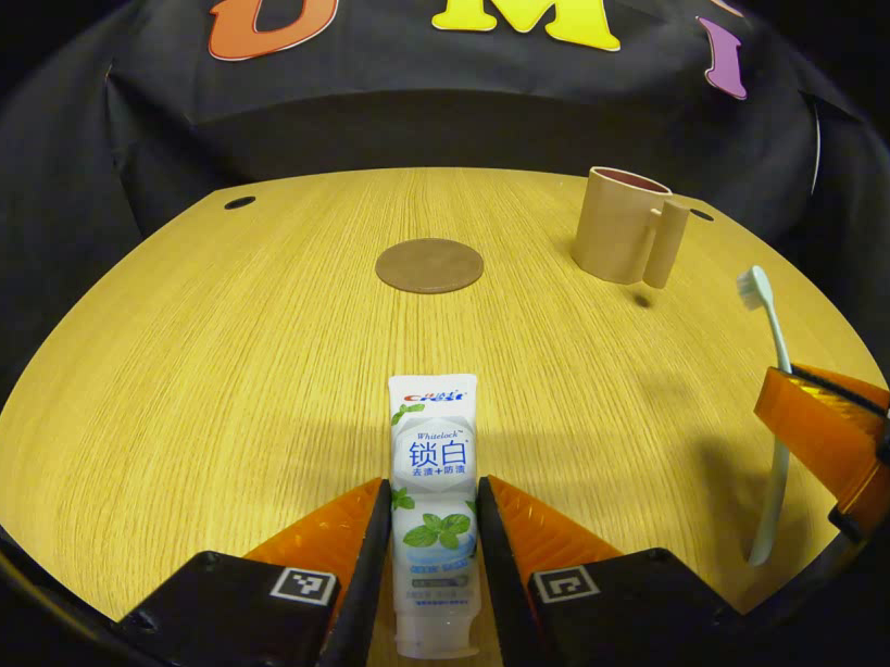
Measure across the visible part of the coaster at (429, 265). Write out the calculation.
True size ≈ 9.0 cm
Edge pixels: (375, 266), (484, 266)
Size in the image = 484 − 375 = 109 px
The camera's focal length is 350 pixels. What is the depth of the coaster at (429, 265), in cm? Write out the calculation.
Distance = focal length × true size ÷ size in the image = 350 × 9.0 ÷ 109 = 28.9 cm
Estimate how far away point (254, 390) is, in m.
0.18
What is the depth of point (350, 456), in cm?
15.2
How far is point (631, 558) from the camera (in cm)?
6.4
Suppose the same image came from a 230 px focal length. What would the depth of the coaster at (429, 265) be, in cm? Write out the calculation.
Distance = focal length × true size ÷ size in the image = 230 × 9.0 ÷ 109 = 19.0 cm
